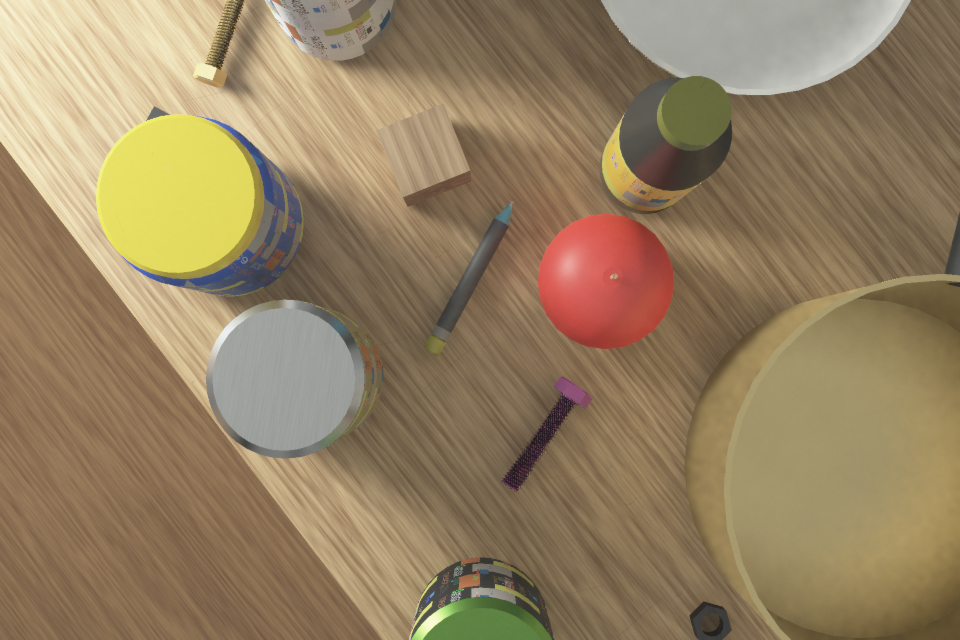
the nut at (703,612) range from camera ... 614 mm
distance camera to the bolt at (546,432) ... 614 mm
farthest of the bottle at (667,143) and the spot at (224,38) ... the spot at (224,38)
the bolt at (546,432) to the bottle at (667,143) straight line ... 187 mm
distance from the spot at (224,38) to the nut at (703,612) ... 413 mm
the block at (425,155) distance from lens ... 594 mm
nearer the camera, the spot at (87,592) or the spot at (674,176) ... the spot at (674,176)
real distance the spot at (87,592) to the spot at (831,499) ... 1046 mm
